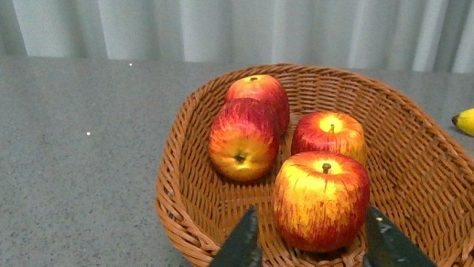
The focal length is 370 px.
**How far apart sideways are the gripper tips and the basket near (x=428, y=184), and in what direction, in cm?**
right 12

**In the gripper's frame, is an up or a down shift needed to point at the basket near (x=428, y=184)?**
down

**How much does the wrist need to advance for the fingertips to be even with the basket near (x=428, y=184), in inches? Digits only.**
7

